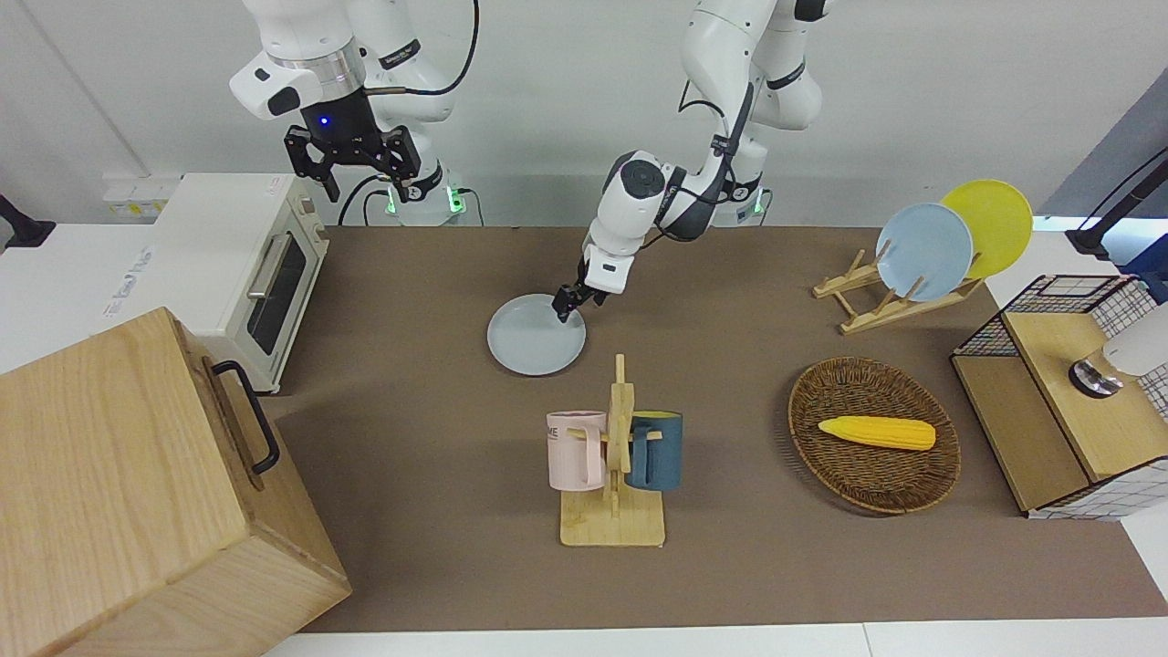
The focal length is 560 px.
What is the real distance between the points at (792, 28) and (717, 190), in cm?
36.5
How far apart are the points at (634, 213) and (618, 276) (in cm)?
11.7
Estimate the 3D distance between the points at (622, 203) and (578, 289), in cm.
21.6
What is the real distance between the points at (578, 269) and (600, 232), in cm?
11.5
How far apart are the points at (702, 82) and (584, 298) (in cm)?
40.3
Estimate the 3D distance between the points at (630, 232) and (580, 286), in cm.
17.4
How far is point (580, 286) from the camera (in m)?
1.00
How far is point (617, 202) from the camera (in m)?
0.83
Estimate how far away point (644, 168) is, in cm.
83.0
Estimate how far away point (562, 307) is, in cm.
100.2
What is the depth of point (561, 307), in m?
1.00
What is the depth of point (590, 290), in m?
1.01
